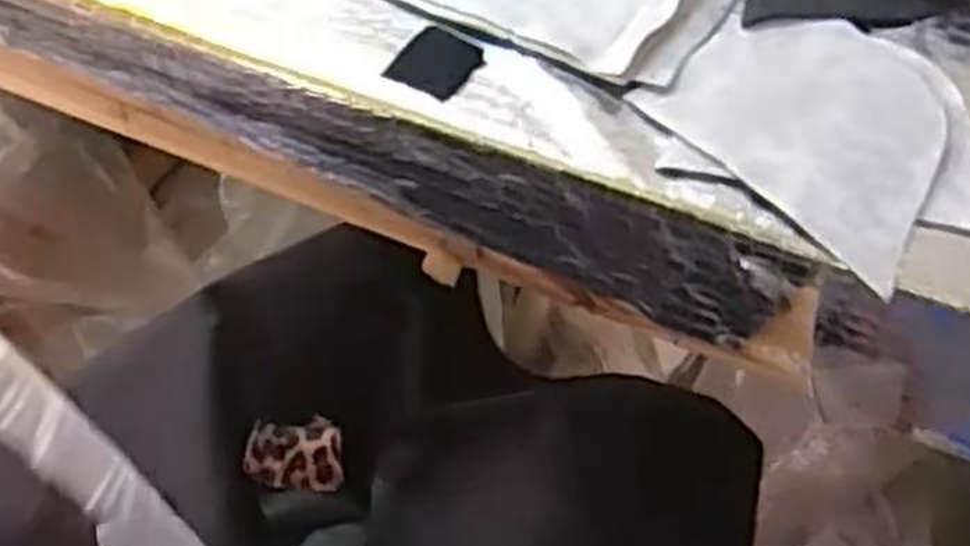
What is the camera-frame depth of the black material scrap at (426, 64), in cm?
41.6
